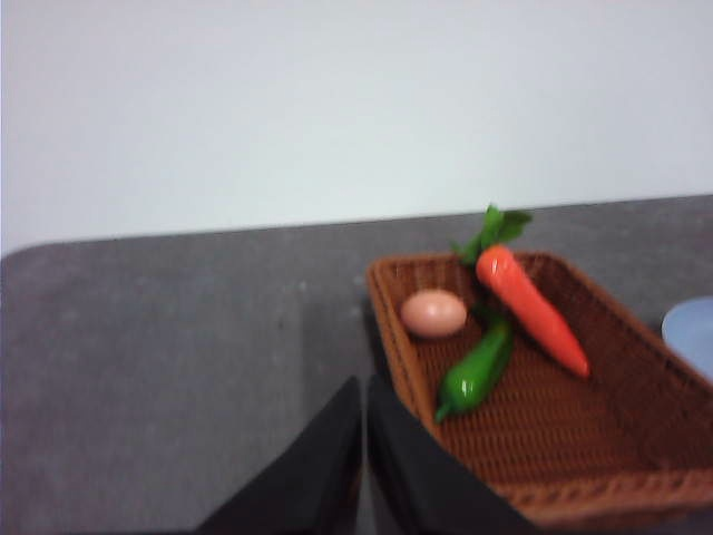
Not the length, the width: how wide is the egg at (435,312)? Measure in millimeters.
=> 57 millimeters
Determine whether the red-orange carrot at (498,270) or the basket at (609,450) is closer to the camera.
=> The basket
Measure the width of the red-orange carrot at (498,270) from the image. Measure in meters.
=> 0.030 meters
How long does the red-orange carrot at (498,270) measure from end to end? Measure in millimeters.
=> 133 millimeters
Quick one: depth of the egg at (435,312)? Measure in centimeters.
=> 43.6 centimeters
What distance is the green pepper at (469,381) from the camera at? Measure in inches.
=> 13.9 inches
